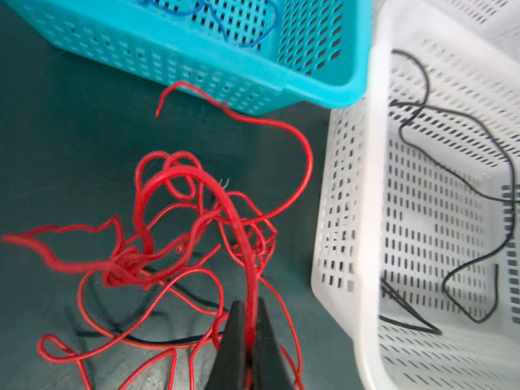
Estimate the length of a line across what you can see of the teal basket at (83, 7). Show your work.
Real span: about 23.5 cm
Opposite edges: (50, 42), (370, 42)
Apparent span = 370 - 50 = 320 px
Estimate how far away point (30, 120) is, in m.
0.182
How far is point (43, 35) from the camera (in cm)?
18.2
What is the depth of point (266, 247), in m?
0.224
